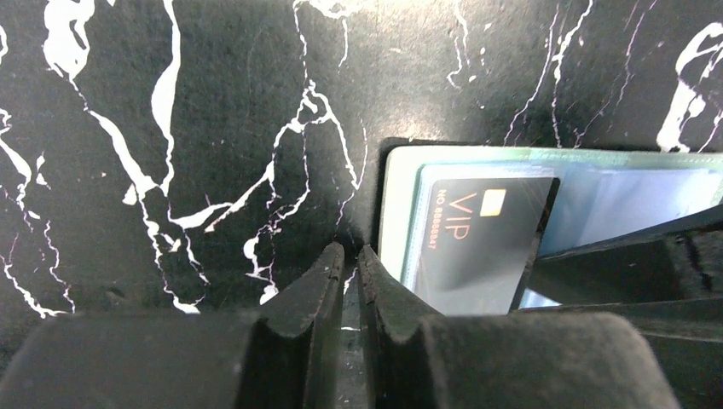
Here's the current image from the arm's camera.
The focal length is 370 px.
the black credit card @ [488, 213] left-right offset from the gripper axis:
53 mm to the right
approach-axis distance from the jaw tips to the black credit card @ [488, 213]:
6 mm
